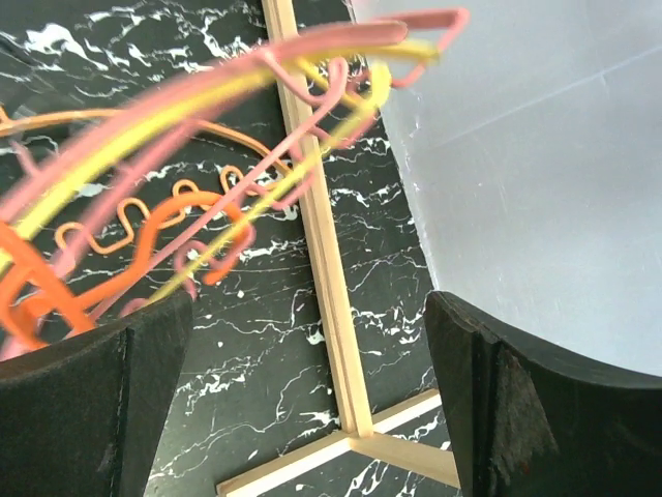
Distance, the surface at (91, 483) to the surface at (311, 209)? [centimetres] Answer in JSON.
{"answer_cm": 35.0}
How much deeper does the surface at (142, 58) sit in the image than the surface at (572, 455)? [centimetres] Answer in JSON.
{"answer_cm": 30.3}
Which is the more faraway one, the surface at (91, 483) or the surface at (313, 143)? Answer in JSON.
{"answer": "surface at (313, 143)"}
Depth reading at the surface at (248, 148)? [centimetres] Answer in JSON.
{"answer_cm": 41.3}
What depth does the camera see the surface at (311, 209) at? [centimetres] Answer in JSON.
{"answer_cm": 42.1}
